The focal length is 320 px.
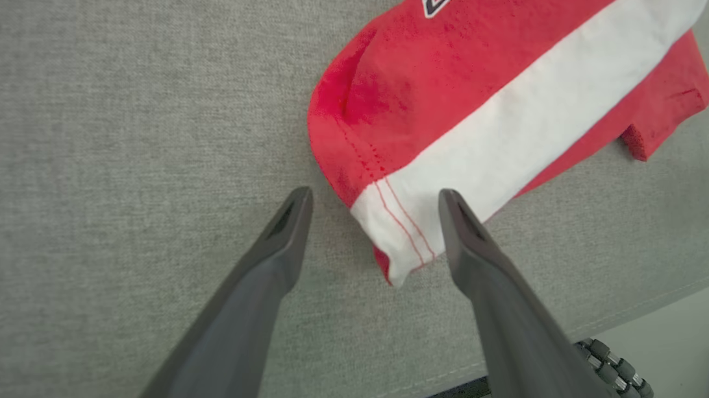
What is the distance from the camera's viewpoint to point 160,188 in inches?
4.48

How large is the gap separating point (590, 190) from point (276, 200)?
0.177 meters

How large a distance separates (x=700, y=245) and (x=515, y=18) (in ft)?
0.800

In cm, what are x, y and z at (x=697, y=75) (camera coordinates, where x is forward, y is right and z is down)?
(19.5, 23.7, -8.5)

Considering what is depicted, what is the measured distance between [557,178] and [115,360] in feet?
0.698

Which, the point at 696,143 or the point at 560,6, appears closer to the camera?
the point at 560,6

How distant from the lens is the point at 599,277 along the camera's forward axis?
0.180 meters

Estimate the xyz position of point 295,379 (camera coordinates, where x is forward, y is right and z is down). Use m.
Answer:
(0.128, -0.023, 0.071)

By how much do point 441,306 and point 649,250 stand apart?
0.159 m

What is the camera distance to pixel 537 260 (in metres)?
0.165

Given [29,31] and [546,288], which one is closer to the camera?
[29,31]

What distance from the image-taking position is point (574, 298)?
17.4cm

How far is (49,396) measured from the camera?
102 millimetres

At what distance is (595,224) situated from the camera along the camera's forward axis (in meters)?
0.179

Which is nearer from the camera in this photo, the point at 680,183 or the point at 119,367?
the point at 119,367

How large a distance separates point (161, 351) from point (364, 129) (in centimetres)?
10.6

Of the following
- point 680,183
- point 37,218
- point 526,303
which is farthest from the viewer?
point 680,183

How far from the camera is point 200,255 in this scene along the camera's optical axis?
0.384ft

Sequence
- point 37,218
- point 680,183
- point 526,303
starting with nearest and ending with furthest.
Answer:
1. point 526,303
2. point 37,218
3. point 680,183

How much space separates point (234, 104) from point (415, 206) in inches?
3.13

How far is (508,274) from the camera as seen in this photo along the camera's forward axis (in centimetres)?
7.2

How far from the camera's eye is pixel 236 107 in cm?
12.3

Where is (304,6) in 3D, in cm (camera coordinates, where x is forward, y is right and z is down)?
(13.6, -2.2, -8.5)
